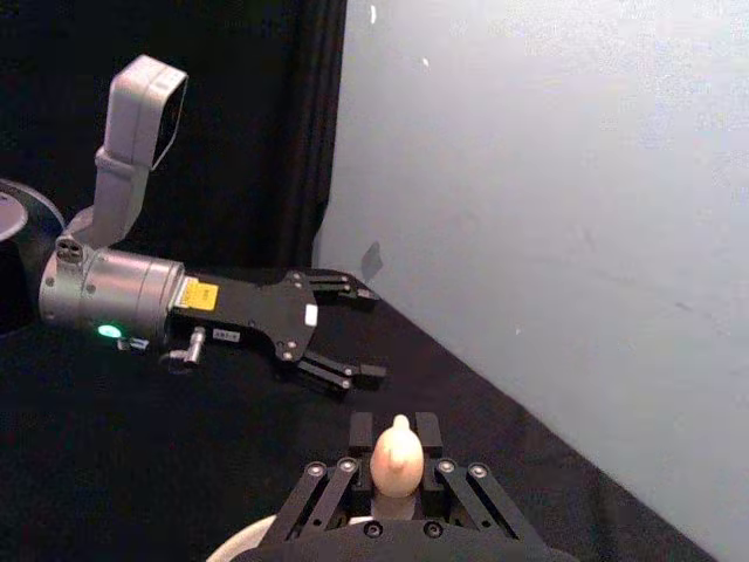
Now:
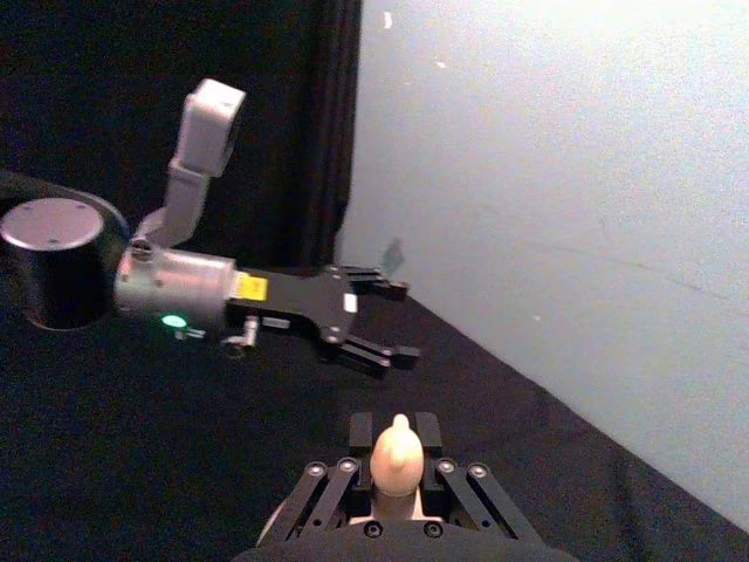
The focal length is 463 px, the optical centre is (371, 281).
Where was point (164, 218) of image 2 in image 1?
[93, 215]
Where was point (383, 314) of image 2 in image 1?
[357, 321]
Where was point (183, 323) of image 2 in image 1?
[118, 334]
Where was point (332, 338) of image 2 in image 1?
[288, 355]
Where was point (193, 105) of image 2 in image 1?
[121, 85]
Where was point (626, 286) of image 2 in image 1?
[611, 301]
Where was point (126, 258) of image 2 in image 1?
[53, 258]
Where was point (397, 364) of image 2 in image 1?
[359, 385]
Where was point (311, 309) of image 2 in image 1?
[267, 321]
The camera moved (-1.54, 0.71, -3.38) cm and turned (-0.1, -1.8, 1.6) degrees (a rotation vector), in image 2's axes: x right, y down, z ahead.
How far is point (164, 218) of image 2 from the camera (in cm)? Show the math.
Same point in image 1: (93, 215)
Lens distortion: small
Without the rotation = (93, 215) rotated by (0.1, 1.8, -1.6) degrees = (111, 223)
Parallax in x = 111 - 164 = -53 px
Pixels from centre = 111 - 371 = -260 px
Depth = (focal length * move right - pixels from centre * move ahead) / parallax = (463 * (-1.54) - (-260) * (-3.38)) / (-53) = (-713.02 - 878.8) / (-53) = -1591.82 / (-53) = 30.0 cm
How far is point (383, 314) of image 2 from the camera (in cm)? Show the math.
Same point in image 1: (357, 321)
Lens distortion: small
Without the rotation = (357, 321) rotated by (0.1, 1.8, -1.6) degrees = (373, 320)
Parallax in x = 373 - 383 = -10 px
Pixels from centre = 373 - 371 = 2 px
Depth = (focal length * move right - pixels from centre * move ahead) / parallax = (463 * (-1.54) - 2 * (-3.38)) / (-10) = (-713.02 - (-6.76)) / (-10) = -706.26 / (-10) = 70.6 cm
